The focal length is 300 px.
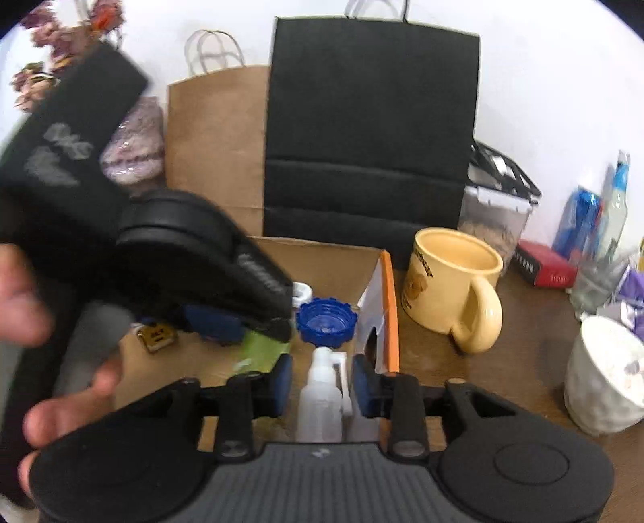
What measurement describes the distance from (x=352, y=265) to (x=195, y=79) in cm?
38.3

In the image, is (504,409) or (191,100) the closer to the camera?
(504,409)

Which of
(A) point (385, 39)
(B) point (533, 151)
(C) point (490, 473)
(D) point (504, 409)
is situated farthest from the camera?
(B) point (533, 151)

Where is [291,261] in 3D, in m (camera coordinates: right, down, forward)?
(-0.031, -0.028, 0.288)

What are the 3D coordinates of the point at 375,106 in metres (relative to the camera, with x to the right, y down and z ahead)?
(0.059, -0.209, 0.290)

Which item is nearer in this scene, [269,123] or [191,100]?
[269,123]

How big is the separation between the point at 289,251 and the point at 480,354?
0.692 ft

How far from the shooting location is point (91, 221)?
65 millimetres

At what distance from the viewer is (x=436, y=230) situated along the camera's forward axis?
30.7cm

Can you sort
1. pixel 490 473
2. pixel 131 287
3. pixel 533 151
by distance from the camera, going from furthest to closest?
pixel 533 151 → pixel 131 287 → pixel 490 473

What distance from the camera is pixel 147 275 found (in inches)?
3.64

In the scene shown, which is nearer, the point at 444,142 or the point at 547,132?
the point at 444,142

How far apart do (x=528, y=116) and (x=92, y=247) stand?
53.4cm

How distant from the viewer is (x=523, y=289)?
0.36 m

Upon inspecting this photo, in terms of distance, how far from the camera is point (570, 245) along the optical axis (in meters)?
0.38

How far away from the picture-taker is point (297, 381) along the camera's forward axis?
0.728ft

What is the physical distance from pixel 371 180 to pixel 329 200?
0.191 ft

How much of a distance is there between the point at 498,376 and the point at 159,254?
0.897 feet

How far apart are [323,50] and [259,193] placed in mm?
212

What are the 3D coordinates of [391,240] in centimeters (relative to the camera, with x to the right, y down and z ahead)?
(8.5, -6.3, 36.7)

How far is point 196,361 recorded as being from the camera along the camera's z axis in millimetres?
231

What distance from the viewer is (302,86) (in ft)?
0.96

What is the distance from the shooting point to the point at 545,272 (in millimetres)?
353
